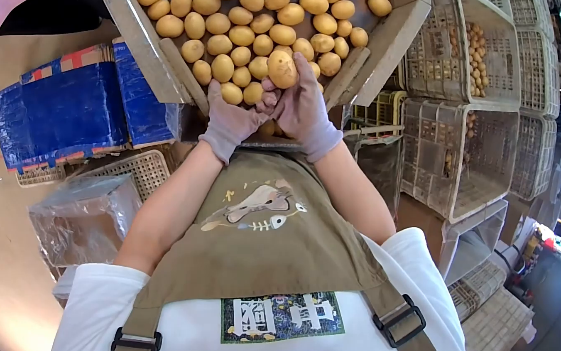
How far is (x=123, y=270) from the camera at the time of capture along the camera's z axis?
9.03 inches

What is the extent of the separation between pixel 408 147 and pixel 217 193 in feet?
2.48

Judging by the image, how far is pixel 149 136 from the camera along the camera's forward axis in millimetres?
775

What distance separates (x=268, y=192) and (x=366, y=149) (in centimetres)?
66.6

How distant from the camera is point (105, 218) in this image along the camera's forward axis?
0.74m

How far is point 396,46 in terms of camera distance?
1.289 ft

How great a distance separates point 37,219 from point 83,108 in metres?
0.49

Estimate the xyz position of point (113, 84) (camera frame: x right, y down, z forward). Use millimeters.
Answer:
(-604, -335, 755)

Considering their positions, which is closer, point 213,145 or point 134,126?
point 213,145

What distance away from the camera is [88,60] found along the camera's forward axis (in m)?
0.67

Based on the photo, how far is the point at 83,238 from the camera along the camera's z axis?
73.4 centimetres

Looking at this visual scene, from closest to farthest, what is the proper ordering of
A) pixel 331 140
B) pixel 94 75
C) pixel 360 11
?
pixel 331 140, pixel 360 11, pixel 94 75

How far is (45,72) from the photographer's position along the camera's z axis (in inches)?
23.84

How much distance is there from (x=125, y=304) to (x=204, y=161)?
24.6 cm

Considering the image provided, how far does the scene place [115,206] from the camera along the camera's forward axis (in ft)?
2.27

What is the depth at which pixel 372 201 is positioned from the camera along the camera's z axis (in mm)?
360

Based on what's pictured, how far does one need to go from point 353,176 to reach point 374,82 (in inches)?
7.25

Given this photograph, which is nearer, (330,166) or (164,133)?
(330,166)

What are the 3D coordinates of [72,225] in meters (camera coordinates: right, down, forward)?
(-0.820, 0.218, 0.767)

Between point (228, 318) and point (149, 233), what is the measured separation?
0.19m

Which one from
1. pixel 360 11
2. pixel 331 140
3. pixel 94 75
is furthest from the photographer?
pixel 94 75

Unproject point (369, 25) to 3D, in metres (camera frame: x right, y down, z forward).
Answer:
(0.206, -0.316, 0.467)

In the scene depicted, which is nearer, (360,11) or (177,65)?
(177,65)
